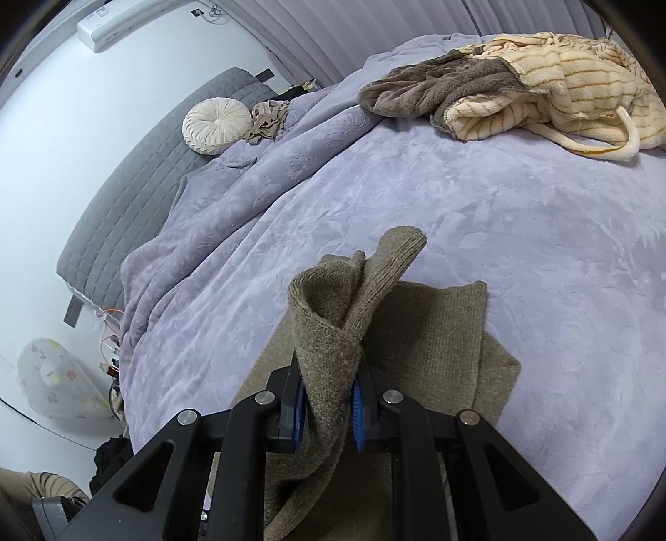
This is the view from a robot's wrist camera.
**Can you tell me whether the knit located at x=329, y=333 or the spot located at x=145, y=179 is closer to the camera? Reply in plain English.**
The knit is nearer.

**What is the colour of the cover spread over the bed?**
Pale lavender

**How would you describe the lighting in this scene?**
Bright and fairly even

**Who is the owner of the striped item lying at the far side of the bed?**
The photo does not show who owns it, so I cannot tell.

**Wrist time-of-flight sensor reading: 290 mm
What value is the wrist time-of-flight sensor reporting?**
The wrist time-of-flight sensor is reporting 290 mm.

